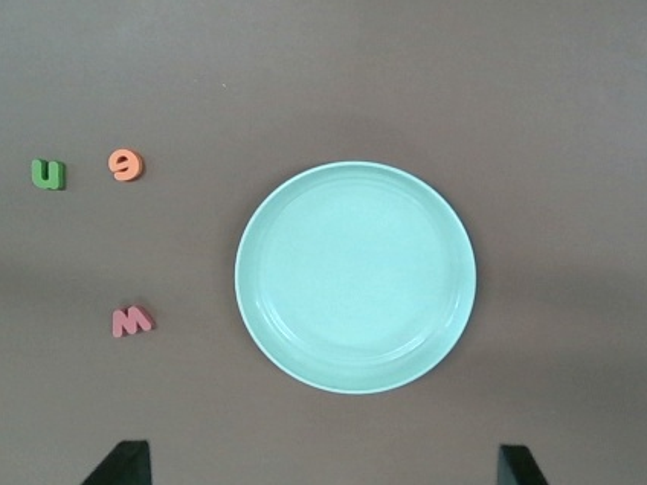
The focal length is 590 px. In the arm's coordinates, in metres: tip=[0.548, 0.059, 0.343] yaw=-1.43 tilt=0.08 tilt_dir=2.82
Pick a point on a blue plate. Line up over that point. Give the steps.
Blue plate: at (356, 270)
Spot straight below the gripper: (365, 240)
Error right in the image ~ -0.008 m
Error up in the image ~ -0.026 m
Image right, in the arm's axes = (cos(yaw), sin(yaw)) = (cos(-1.43), sin(-1.43)) = (0.140, -0.990)
Image up, in the arm's axes = (-sin(yaw), cos(yaw)) = (0.990, 0.140)
Move = error right * image right + error up * image up = -0.008 * (0.140, -0.990) + (-0.026) * (0.990, 0.140) = (-0.027, 0.004) m
Target = tip + move = (0.548, 0.059) + (-0.027, 0.004) = (0.521, 0.063) m
Distance to move = sqrt((-0.027)**2 + 0.004**2) = 0.027 m
Lined up before moving (within 0.02 m)? 0.027 >= 0.02, so no
